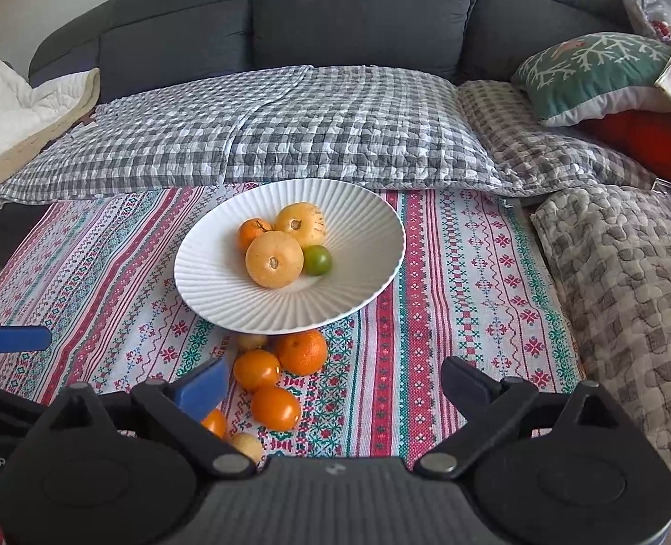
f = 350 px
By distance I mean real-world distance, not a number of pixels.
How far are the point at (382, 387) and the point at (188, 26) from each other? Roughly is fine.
1.10 meters

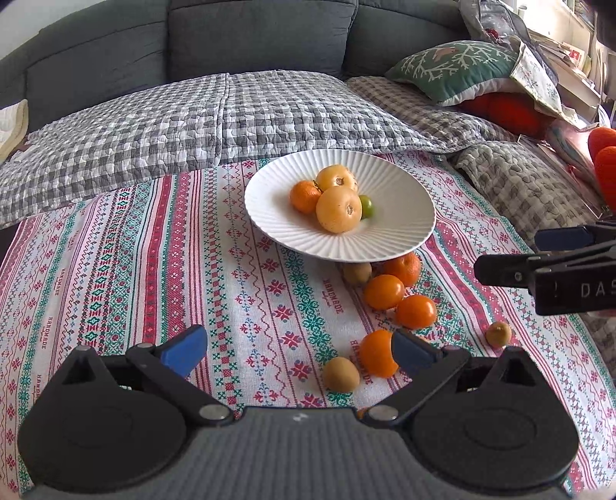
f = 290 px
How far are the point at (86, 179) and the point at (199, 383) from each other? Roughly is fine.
0.39 meters

